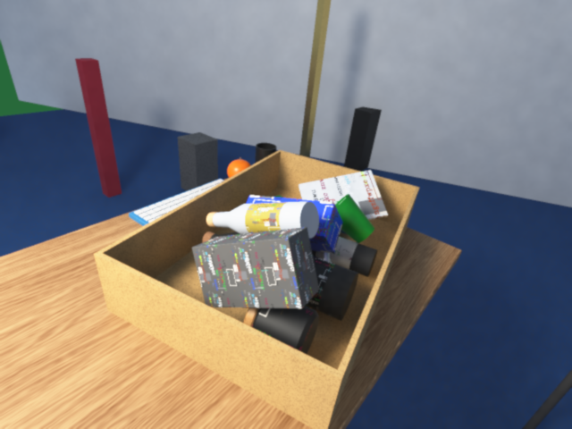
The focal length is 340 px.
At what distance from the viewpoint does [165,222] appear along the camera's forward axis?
24.54 inches

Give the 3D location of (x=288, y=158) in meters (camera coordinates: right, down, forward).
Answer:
(0.006, -0.162, 0.972)

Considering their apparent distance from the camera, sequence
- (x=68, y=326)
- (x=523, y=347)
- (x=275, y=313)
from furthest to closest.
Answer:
(x=523, y=347), (x=68, y=326), (x=275, y=313)

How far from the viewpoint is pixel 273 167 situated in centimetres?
96.7

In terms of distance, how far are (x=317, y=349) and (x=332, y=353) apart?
25 mm

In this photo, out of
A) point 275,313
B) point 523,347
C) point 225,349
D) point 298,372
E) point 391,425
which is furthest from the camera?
point 523,347

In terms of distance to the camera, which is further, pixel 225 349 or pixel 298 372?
pixel 225 349

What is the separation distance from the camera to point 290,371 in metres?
0.406

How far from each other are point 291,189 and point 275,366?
2.139ft

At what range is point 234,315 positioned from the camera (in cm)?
58.2

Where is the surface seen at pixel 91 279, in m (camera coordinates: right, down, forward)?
(-0.365, 0.122, 0.630)

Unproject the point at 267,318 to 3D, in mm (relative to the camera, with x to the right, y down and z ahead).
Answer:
(-27, 151, 488)

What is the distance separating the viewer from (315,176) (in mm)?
955

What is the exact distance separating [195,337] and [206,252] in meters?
0.120

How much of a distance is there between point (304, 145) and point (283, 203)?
2.009m

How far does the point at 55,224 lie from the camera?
214.7 centimetres

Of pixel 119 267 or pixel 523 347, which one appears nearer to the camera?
pixel 119 267

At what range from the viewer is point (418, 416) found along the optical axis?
4.245 ft

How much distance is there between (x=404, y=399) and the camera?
135.1cm

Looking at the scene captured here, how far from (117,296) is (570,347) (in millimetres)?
2093

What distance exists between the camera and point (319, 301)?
22.22 inches

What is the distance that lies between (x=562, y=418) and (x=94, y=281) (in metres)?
1.770
